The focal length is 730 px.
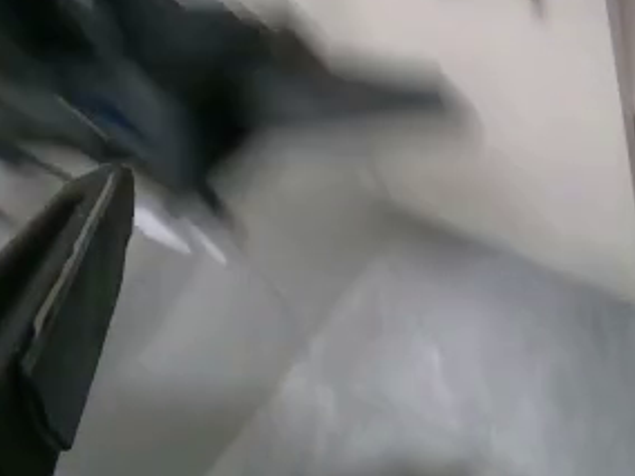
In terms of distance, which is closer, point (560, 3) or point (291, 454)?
point (560, 3)

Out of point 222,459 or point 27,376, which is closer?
point 27,376

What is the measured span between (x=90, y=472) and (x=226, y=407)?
19.9 centimetres

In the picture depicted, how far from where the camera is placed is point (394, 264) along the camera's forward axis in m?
1.116

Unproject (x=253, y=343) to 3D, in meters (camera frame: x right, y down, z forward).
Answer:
(-0.086, 0.147, 1.040)

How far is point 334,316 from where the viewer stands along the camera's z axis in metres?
1.120

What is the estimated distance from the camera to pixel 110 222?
4.50 inches

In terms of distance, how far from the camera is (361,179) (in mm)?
1042

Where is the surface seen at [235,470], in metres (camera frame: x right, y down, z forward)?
(-0.113, 0.333, 1.069)

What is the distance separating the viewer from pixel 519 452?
880 millimetres

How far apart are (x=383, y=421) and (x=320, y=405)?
10.4 centimetres

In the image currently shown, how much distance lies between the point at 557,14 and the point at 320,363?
0.681m

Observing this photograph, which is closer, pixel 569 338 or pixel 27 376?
pixel 27 376

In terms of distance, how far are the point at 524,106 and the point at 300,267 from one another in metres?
0.471

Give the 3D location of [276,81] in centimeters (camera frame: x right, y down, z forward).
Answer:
(-1.5, -5.8, 26.9)

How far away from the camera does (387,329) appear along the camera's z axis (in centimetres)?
106.2

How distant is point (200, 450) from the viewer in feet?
3.469

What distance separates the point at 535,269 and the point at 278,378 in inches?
16.10

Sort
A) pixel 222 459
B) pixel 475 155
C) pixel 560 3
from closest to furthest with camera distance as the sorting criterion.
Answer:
1. pixel 560 3
2. pixel 475 155
3. pixel 222 459

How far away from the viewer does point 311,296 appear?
42.33 inches

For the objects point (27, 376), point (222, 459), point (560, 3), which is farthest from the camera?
point (222, 459)

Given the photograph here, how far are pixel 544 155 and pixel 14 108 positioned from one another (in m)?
0.528

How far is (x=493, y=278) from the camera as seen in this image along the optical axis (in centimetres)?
102.1
